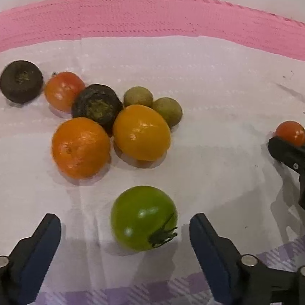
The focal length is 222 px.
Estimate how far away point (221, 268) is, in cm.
7.2
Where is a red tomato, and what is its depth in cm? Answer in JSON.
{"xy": [64, 90], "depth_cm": 15.5}
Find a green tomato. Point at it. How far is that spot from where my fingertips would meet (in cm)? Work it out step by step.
Where the fingertips would meet: at (125, 216), depth ≈ 13.1 cm
Green tomato: at (144, 217), depth ≈ 10.8 cm
Ahead = object depth − fingertip depth = 10.8 − 13.1 = -2.3 cm
Right of the fingertips ≈ 0.9 cm
Down from the fingertips ≈ -0.5 cm
Distance = √(ahead² + right² + down²) = √((-2.3)² + 0.9² + (-0.5)²) = 2.5 cm
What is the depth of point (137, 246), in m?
0.111
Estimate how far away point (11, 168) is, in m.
0.151
